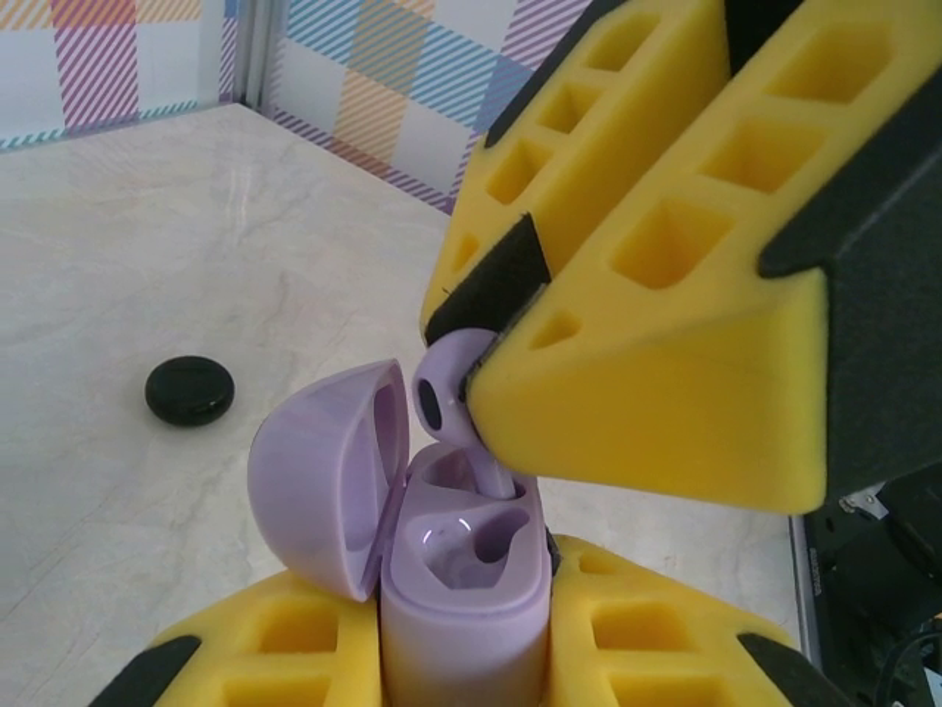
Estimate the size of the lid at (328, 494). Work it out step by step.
True span ≈ 2.7 cm
Opposite edges: (328, 379), (328, 589)
Span in the image = 589 - 379 = 210 px
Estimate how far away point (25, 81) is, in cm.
49.6
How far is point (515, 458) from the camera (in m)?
0.073
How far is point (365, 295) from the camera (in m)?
0.497
